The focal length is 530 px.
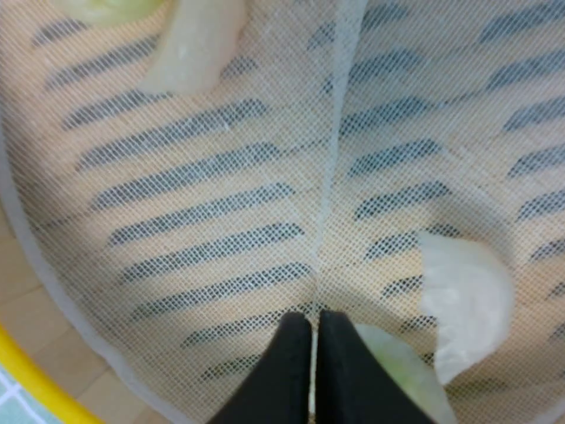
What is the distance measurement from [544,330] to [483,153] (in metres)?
0.057

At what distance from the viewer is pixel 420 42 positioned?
0.149 meters

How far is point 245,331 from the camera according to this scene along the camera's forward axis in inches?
6.64

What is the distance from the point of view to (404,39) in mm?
149

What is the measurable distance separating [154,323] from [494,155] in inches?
4.61

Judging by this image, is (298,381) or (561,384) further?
(561,384)

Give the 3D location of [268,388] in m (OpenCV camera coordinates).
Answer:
(-0.002, 0.028, 0.083)

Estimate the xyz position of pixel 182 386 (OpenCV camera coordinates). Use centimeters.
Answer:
(-3.3, 5.7, 17.5)

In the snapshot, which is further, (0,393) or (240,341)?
(0,393)

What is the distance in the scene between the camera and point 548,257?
15.5 centimetres

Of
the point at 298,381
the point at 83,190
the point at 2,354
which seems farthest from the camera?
the point at 83,190

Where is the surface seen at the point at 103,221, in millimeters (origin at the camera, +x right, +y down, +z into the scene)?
(-56, 3, 170)

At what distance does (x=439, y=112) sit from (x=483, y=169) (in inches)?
0.83

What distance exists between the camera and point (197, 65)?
155mm

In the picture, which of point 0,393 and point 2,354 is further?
point 0,393

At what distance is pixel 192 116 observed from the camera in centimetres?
16.0

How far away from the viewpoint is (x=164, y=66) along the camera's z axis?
6.18 inches

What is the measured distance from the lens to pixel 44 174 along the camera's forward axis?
0.548 ft

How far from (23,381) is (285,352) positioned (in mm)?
87

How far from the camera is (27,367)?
0.144 m

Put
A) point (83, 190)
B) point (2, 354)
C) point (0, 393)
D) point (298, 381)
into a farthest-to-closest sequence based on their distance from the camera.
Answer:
point (0, 393) > point (83, 190) > point (2, 354) > point (298, 381)

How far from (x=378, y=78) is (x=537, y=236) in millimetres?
66

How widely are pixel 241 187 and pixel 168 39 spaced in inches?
1.86
